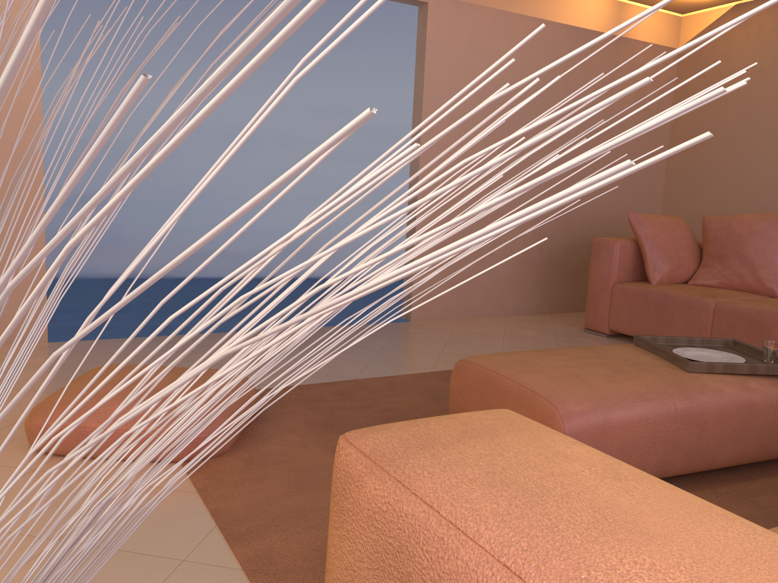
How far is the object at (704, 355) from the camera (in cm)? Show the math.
Endpoints: (673, 352), (744, 358)
Physical span ≈ 25.7 cm
Apparent span = √((744 − 673)² + (358 − 352)²) = 71 px
Focal length ≈ 670 px
Depth = focal length × physical span ÷ apparent span = 670 × 25.7 ÷ 71 = 242.5 cm
